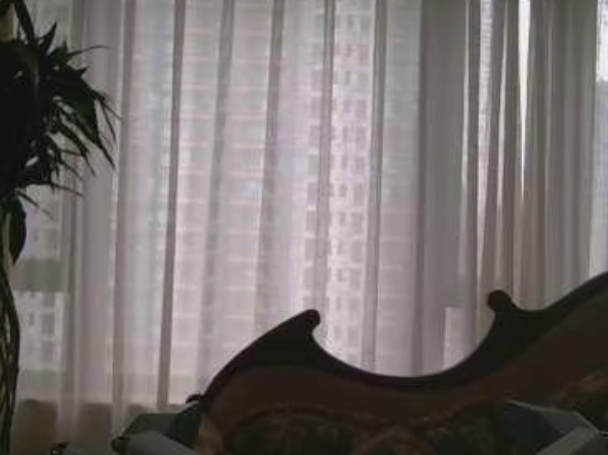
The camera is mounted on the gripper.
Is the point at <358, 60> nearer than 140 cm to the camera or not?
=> Nope
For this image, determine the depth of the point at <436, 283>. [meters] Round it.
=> 2.44 m
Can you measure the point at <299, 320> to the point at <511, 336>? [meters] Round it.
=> 0.62 m
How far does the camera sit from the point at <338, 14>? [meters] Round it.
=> 2.51 m
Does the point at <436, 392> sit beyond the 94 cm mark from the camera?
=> Yep
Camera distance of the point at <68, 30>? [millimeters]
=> 2489 mm
